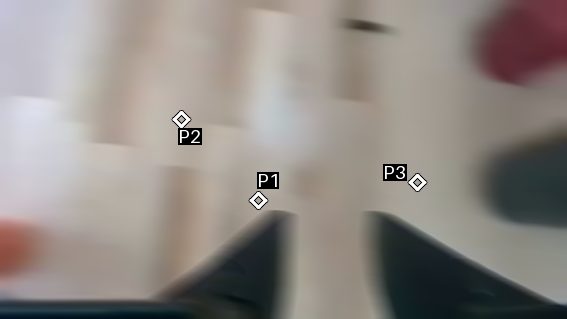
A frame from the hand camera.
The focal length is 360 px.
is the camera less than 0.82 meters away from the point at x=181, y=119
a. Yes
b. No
a. Yes
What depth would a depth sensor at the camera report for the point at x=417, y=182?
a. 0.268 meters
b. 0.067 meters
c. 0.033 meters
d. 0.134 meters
a. 0.268 meters
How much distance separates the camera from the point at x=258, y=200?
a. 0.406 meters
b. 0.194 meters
a. 0.406 meters
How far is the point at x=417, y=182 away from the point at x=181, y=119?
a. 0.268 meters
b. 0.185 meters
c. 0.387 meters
a. 0.268 meters
